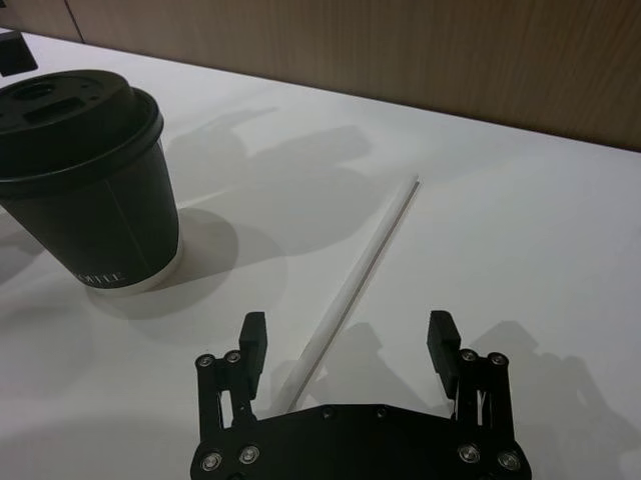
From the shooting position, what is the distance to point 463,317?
220 millimetres

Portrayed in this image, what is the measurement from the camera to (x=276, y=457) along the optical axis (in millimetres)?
102

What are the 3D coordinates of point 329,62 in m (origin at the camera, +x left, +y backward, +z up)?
(-0.007, -0.400, 0.181)

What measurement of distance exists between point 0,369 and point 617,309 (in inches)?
13.29

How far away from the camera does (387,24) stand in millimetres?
347

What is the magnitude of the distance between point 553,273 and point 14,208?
0.286 m

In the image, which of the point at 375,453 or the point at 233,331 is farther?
the point at 233,331

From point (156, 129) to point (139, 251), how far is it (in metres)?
0.066

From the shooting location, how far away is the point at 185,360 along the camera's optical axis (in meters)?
0.205

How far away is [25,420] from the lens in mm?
186

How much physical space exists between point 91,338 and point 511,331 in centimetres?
23.0

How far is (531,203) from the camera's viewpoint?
284mm

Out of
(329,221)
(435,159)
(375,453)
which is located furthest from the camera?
(435,159)

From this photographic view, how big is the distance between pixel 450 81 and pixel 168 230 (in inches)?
10.94

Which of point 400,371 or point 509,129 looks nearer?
point 400,371

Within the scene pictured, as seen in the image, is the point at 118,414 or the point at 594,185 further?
the point at 594,185

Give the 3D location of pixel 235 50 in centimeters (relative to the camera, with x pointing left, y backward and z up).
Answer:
(9.8, -44.4, 21.5)

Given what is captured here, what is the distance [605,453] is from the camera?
0.557 ft

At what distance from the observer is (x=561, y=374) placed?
0.640 feet

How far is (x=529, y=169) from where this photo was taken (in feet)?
1.017

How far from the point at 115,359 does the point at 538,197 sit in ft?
0.969

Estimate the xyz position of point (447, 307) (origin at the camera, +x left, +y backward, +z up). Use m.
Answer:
(-0.071, -0.225, -0.039)

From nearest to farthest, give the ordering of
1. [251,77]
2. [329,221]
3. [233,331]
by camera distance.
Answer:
[233,331]
[329,221]
[251,77]
